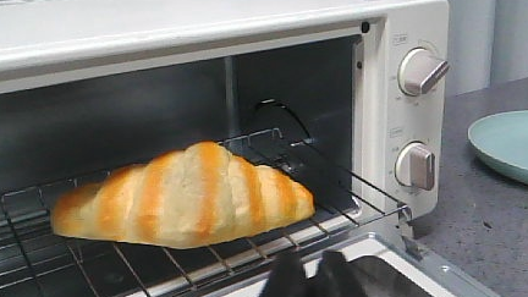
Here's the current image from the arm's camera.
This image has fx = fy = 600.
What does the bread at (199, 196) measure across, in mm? 61 mm
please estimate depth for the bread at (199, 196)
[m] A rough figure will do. 0.35 m
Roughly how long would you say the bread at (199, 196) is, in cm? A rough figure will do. 15 cm
